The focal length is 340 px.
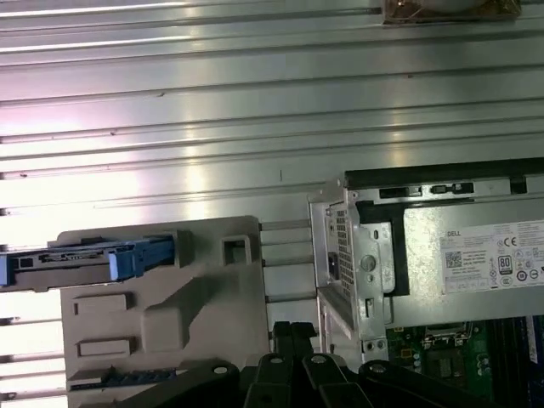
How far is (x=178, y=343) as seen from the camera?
0.732 feet

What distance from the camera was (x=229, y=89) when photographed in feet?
1.242

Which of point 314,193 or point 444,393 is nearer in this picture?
point 444,393

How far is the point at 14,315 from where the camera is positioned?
0.365 metres

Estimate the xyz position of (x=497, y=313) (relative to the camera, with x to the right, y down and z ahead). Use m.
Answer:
(0.148, 0.068, 0.217)

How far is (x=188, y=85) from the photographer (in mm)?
378

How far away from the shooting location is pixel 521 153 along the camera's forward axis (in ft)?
1.251

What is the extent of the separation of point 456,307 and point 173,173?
0.967 feet

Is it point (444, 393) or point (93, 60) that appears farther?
point (93, 60)

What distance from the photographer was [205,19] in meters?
0.381

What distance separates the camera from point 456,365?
1.163ft

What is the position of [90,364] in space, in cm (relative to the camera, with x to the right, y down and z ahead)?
(-19.0, 16.4, 35.2)

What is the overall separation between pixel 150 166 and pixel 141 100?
75 millimetres

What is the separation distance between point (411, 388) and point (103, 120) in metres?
0.390

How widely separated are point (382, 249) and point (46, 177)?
363mm

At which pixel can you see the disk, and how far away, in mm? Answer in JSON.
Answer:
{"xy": [85, 257], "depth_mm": 215}

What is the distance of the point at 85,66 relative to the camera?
37.7 centimetres
